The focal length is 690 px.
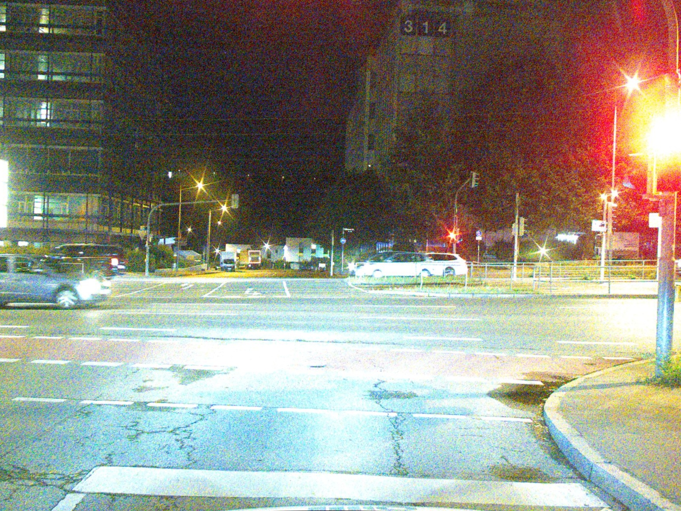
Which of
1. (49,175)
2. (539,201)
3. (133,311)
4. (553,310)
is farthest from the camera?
(539,201)

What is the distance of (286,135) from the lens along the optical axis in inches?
1228

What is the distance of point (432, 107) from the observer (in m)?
53.3

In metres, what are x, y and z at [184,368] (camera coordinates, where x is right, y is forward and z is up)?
(-2.08, 9.13, -1.43)

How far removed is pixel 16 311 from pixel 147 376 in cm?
1131

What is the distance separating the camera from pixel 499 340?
525 inches

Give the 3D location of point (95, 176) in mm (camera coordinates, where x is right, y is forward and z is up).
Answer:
(-20967, 58488, 6486)

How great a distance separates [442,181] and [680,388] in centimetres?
4334

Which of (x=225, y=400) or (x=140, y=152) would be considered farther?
(x=140, y=152)

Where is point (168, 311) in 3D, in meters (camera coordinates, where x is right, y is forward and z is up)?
(-4.46, 17.79, -1.39)

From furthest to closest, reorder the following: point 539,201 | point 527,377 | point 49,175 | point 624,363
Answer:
point 539,201 → point 49,175 → point 624,363 → point 527,377

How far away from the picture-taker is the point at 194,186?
67.7m

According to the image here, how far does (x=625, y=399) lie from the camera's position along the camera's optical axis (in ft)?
25.0

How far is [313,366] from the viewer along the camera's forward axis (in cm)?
966

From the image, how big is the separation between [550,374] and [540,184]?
146 ft

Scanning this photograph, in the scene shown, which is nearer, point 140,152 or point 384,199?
point 384,199

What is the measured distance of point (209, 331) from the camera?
44.0 feet

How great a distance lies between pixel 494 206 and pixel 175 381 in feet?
160

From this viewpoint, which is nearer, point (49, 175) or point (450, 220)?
point (450, 220)

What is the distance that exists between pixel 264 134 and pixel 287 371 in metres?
22.8

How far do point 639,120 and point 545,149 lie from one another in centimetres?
678

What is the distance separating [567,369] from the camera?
10.1 m

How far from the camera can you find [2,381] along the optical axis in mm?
7895
